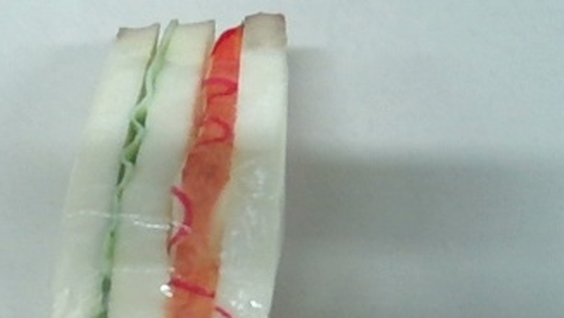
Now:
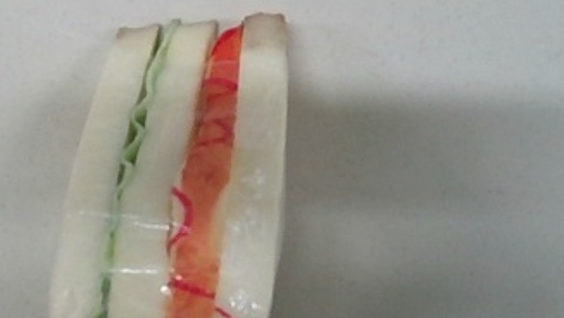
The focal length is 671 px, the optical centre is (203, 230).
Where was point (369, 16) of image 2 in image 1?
[332, 105]
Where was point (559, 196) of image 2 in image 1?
[500, 252]
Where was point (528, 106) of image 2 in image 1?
[468, 177]
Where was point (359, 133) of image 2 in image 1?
[327, 203]
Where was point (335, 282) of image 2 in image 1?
out of view
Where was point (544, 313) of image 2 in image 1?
out of view
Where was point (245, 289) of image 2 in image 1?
moved
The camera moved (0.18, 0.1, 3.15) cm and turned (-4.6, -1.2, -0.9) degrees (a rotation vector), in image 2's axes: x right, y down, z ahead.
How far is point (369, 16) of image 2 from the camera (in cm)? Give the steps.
Same point in image 1: (332, 105)
Lens distortion: small
With the camera's turn undone = (332, 105) rotated by (4.6, 1.2, 0.9) degrees = (352, 50)
Parallax in y = 50 - 16 = 34 px
Pixels from centre = 50 - 230 = -180 px
Depth = (focal length * move down - pixels from centre * move ahead) / parallax = (671 * 0.1 - (-180) * 3.15) / 34 = (67.1 - (-567)) / 34 = 634.1 / 34 = 18.7 cm
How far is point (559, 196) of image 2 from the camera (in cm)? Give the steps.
Same point in image 1: (500, 252)
Lens distortion: small
With the camera's turn undone = (500, 252) rotated by (4.6, 1.2, 0.9) degrees = (517, 203)
Parallax in x = 517 - 559 = -42 px
Pixels from centre = 517 - 203 = 314 px
Depth = (focal length * move right - pixels from centre * move ahead) / parallax = (671 * 0.18 - 314 * 3.15) / (-42) = (120.78 - 989.1) / (-42) = -868.32 / (-42) = 20.7 cm
